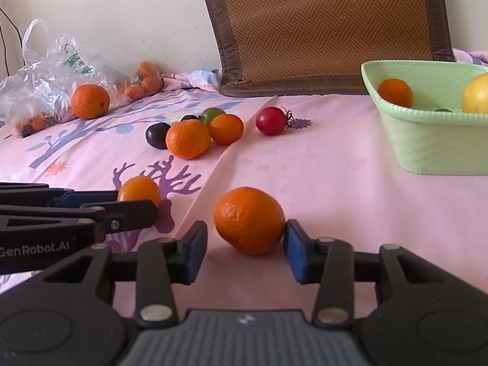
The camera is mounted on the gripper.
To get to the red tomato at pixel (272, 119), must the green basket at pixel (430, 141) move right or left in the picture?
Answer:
left
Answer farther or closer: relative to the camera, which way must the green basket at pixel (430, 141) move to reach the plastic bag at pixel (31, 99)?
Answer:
farther
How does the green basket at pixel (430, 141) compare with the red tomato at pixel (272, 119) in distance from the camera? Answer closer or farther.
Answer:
closer
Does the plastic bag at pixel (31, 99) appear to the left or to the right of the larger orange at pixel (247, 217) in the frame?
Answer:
left
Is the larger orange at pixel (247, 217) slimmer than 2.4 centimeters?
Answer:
nope
